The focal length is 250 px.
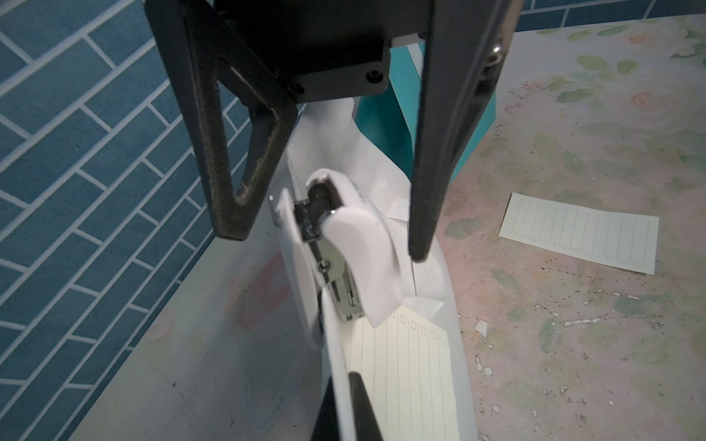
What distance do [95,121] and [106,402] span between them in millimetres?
391

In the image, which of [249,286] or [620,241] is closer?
[620,241]

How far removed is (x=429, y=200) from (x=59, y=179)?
44.1 centimetres

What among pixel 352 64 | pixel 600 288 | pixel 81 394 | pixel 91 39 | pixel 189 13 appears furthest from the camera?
pixel 81 394

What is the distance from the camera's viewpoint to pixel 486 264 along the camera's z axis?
31.0cm

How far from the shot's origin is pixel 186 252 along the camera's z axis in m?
0.462

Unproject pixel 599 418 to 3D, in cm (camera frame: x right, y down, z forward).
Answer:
(22.8, 15.1, 22.0)

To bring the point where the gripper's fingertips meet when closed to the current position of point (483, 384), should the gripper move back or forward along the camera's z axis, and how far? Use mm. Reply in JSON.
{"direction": "forward", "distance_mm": 159}

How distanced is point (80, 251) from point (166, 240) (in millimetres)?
107

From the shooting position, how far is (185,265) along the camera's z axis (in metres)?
0.467

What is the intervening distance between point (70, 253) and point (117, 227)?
5.7 cm

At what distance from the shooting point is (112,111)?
33.2 centimetres

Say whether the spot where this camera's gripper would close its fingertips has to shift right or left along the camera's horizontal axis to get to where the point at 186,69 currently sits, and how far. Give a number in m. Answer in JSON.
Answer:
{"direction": "left", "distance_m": 0.048}

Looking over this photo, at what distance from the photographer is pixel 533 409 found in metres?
0.235

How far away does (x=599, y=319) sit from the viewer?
0.253 meters

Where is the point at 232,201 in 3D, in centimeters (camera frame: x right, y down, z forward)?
(-4.2, -1.2, 9.1)

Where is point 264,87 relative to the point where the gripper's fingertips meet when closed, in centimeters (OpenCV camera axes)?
(-3.4, -10.8, 0.7)

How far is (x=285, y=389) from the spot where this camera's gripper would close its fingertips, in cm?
26.2

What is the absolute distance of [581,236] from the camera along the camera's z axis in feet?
0.965

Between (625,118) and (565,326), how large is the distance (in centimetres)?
31.2

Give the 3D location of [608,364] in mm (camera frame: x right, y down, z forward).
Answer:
(252, 114, 235)

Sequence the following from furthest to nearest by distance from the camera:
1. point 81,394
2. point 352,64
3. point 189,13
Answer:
1. point 81,394
2. point 352,64
3. point 189,13

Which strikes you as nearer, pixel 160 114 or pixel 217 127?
pixel 217 127

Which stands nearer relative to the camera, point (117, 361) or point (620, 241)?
point (620, 241)

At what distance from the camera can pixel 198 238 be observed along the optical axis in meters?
0.477

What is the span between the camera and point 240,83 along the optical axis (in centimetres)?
9.5

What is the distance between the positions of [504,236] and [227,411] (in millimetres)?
418
